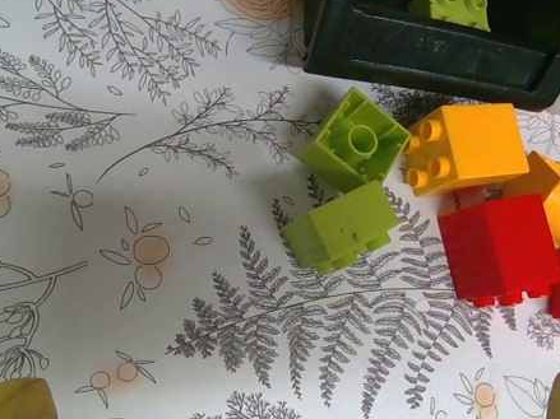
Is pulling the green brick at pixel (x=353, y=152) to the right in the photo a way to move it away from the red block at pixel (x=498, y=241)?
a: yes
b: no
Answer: b: no
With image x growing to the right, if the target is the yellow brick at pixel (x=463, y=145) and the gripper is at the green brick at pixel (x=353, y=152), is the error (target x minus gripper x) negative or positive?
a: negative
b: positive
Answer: b: positive
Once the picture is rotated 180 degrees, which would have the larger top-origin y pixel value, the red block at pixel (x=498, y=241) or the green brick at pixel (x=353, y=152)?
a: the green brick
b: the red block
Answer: a: the green brick
